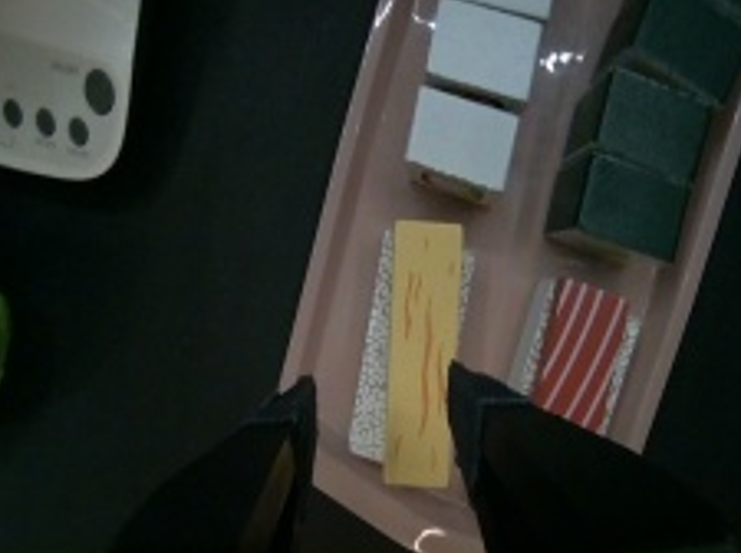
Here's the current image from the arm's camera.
the pink tray camera depth (centimeters): 22.9
the yellow block aperture needed (centimeters): 2.4
the yellow block z distance from camera (centimeters): 19.9
